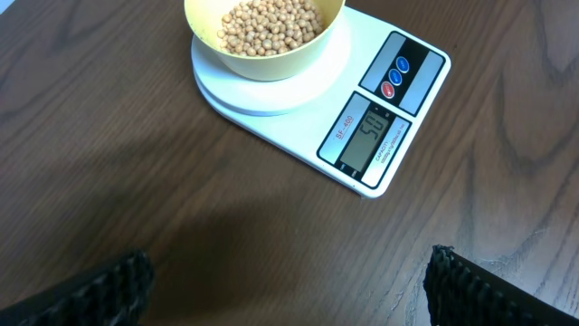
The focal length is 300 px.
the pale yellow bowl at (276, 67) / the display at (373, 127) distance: 9.3 cm.
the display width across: 2.0 cm.
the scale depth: 24.7 cm.
